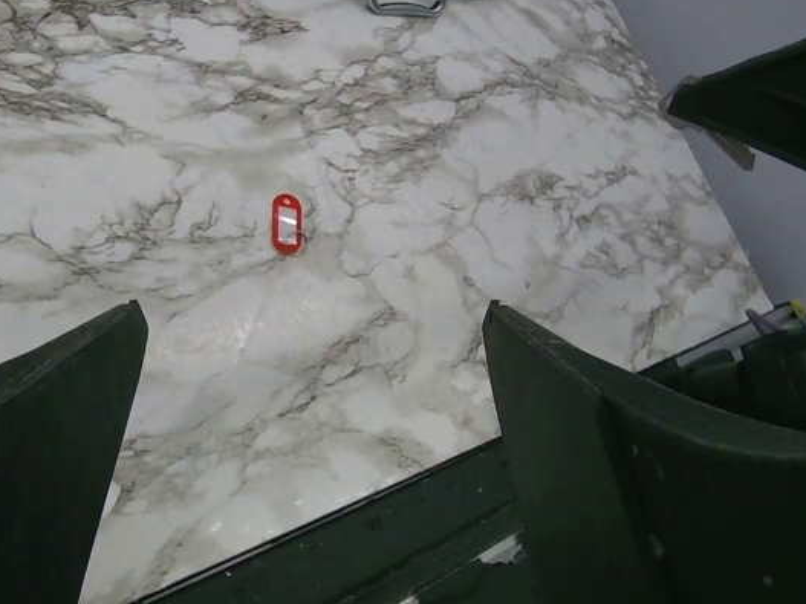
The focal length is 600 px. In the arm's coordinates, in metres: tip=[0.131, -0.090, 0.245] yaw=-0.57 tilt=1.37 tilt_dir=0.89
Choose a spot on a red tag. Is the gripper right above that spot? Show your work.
Red tag: pixel (289, 236)
Spot straight below the gripper: (132, 444)
Offset right in the image ≈ 0.090 m
Offset up in the image ≈ 0.151 m
Image right, in the arm's axes = (cos(yaw), sin(yaw)) = (cos(-0.57), sin(-0.57)) = (0.842, -0.540)
Image up, in the arm's axes = (-sin(yaw), cos(yaw)) = (0.540, 0.842)
Move = offset right × image right + offset up × image up = 0.090 × (0.842, -0.540) + 0.151 × (0.540, 0.842) = (0.157, 0.079) m
New position = tip + move = (0.131, -0.090) + (0.157, 0.079) = (0.288, -0.011) m
Distance to move = √(0.157² + 0.079²) = 0.176 m
Lined up (within 0.02 m)? 0.176 ≥ 0.02, so no
